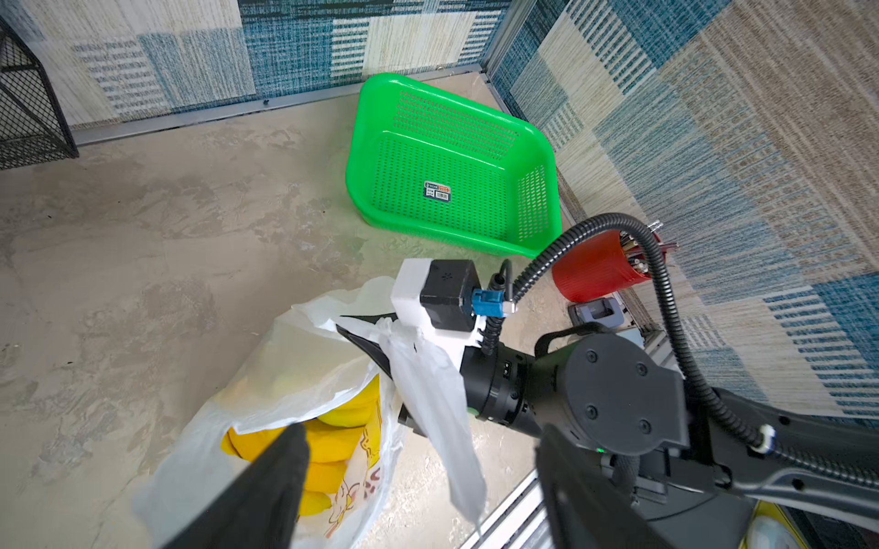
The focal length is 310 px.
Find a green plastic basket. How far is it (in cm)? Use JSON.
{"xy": [450, 176], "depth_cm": 61.6}
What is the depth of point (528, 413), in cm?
22.1
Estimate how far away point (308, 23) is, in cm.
49.7
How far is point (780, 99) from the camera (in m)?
0.432
